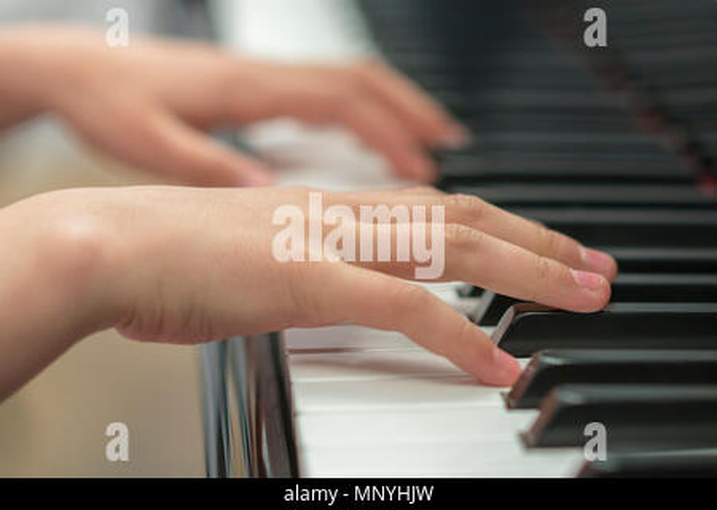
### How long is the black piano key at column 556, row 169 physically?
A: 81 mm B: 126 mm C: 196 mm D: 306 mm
A: 81 mm

